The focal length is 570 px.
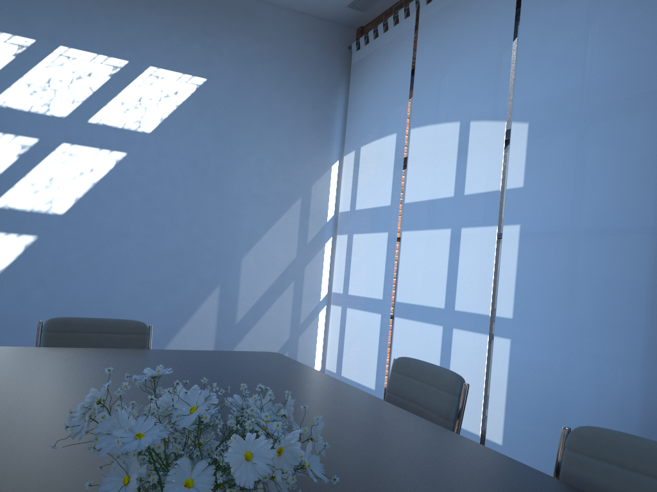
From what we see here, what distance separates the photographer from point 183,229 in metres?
5.56

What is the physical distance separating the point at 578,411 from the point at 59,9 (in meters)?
5.23

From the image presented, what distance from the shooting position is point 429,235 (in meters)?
4.63

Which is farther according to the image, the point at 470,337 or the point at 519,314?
the point at 470,337

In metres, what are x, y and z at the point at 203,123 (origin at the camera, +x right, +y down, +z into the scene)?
(-1.24, -1.43, 5.61)

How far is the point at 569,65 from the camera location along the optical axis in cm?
347

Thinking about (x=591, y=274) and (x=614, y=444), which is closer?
(x=614, y=444)

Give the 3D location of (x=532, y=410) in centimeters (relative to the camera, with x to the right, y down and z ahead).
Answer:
(126, 88, 351)

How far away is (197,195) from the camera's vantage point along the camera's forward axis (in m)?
5.60

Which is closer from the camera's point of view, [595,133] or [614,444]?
[614,444]

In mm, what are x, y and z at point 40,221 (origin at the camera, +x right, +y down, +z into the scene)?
(-2543, -418, 5013)

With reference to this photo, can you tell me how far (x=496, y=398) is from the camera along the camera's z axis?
3.79 metres

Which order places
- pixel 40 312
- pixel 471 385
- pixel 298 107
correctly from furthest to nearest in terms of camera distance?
pixel 298 107, pixel 40 312, pixel 471 385

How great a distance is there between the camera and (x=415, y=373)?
93.5 inches

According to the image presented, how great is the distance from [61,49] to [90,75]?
12.0 inches

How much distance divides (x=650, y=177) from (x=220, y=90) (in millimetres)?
4089

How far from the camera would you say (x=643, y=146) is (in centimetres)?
298

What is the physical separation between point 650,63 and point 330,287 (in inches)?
153

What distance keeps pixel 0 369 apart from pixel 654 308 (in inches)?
116

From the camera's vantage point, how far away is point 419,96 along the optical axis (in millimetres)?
4925

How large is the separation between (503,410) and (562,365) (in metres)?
0.58

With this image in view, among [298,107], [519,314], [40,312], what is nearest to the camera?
[519,314]

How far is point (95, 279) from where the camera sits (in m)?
5.22
